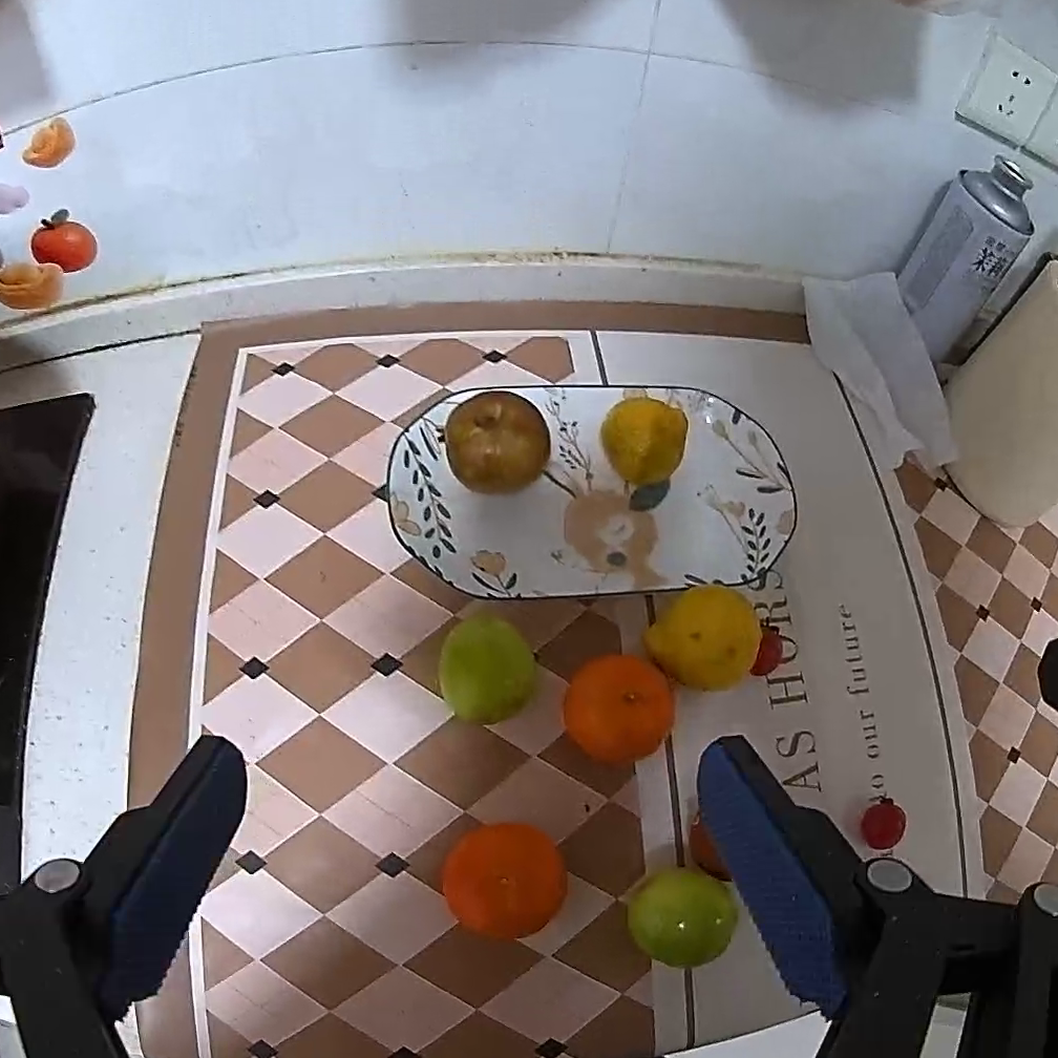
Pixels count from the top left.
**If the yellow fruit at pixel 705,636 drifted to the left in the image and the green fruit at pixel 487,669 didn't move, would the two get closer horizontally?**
Yes

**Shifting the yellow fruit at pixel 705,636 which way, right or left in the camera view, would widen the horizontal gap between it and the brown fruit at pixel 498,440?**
Right

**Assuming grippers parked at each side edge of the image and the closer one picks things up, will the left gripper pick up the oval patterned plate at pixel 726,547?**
No

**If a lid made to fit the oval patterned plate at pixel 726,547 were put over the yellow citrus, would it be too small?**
No

